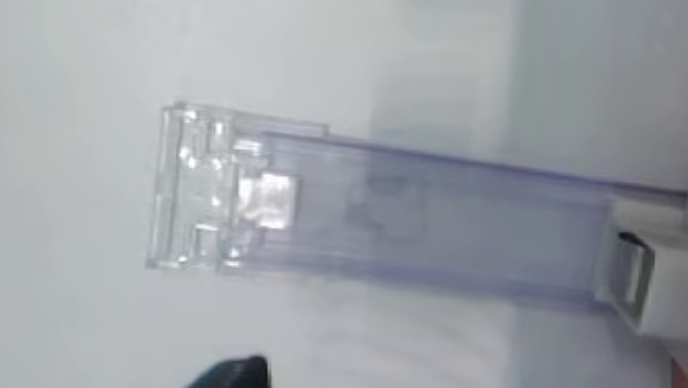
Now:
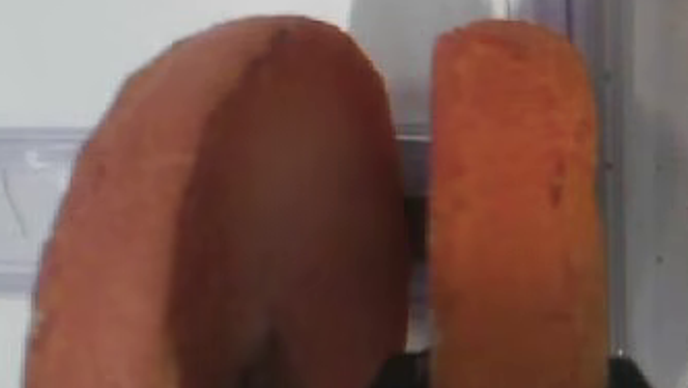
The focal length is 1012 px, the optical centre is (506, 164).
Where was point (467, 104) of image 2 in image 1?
out of view
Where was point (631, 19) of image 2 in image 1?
out of view
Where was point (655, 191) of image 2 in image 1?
out of view
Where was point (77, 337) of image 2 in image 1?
out of view
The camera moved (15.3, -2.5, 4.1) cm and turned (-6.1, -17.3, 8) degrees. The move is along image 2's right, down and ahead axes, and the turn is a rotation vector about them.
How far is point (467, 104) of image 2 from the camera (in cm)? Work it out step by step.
Match in image 1: out of view, so can't triangulate
Depth ≈ 10.8 cm
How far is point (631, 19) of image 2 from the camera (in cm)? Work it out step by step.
Match in image 1: out of view, so can't triangulate
Depth ≈ 17.4 cm
